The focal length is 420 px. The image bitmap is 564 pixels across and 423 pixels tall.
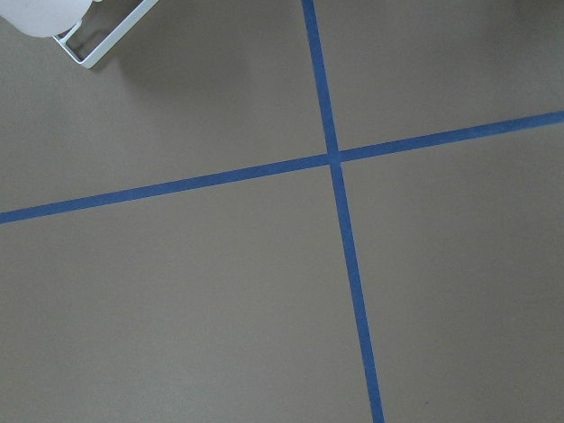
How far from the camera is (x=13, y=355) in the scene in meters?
0.40

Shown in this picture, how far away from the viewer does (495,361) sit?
365 millimetres

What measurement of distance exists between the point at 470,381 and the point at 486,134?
0.22 metres

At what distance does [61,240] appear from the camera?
1.281ft

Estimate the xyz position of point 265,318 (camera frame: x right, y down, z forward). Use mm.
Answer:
(-15, 97, 379)

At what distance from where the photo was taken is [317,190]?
0.37m

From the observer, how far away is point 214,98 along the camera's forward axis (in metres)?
0.37

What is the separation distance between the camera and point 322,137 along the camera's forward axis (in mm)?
368

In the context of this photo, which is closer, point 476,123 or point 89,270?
point 476,123

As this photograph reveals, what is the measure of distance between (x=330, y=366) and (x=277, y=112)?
233 mm

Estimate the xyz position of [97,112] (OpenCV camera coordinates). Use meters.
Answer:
(-0.168, -0.090, 0.383)

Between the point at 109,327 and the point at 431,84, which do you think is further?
the point at 109,327

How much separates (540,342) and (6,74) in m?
0.54

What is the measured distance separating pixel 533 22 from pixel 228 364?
39.7 cm

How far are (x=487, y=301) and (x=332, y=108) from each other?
0.710 feet

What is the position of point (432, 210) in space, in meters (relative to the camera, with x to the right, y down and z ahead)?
(0.131, -0.001, 0.364)

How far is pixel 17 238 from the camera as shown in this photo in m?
0.39

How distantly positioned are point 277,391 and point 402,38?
0.33m

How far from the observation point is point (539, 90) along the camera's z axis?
0.35m

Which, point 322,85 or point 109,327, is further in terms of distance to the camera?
point 109,327

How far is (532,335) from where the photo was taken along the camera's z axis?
0.36m
